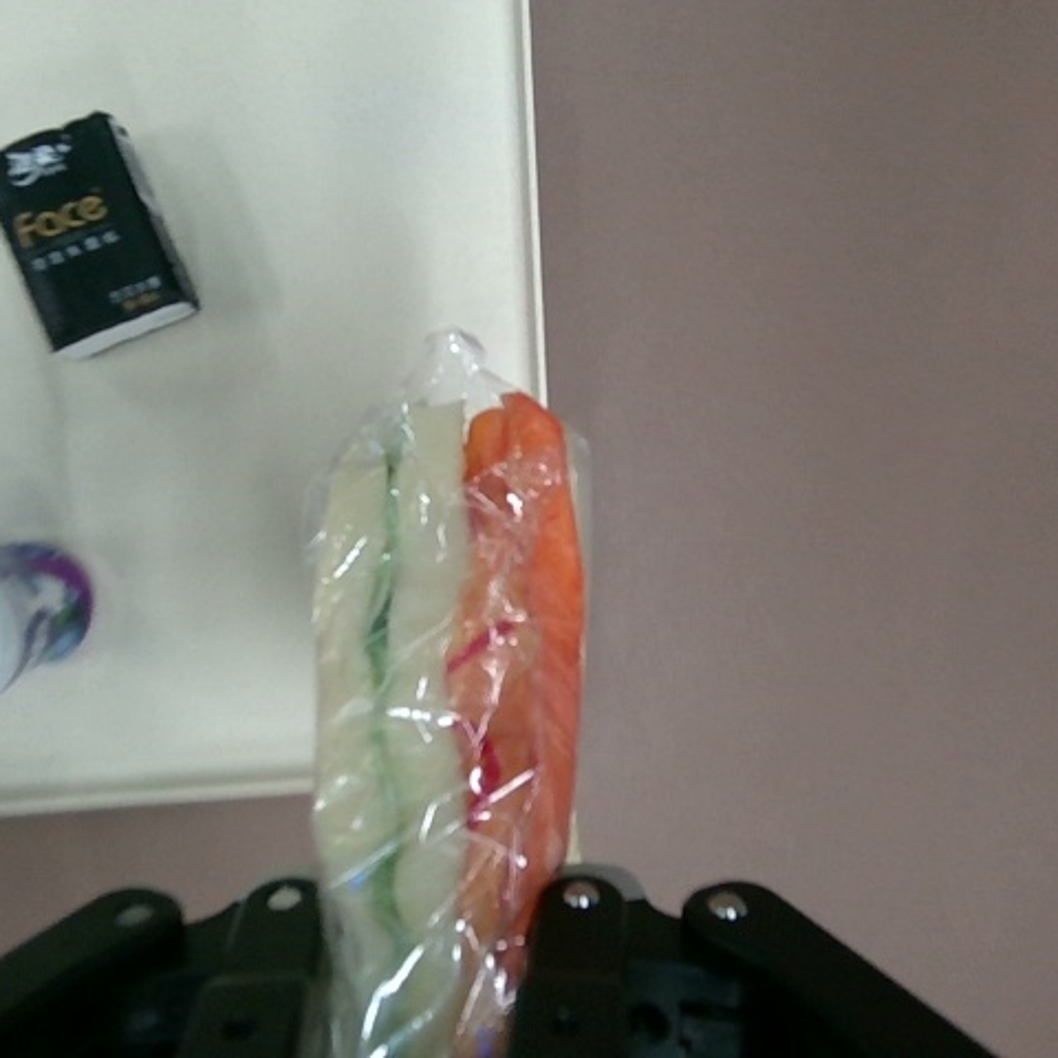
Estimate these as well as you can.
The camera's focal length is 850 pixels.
**Question:** Estimate, in the real 3D scene, the distance from the tray near (309,265) to the desk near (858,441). Report lengths in m.
**Answer:** 0.244 m

**Question:** Does the width of the black Face box exceed 0.1 m? Return a boolean.
**Answer:** false

**Question:** Which is at less depth: the black Face box or the desk?
**Answer:** the black Face box

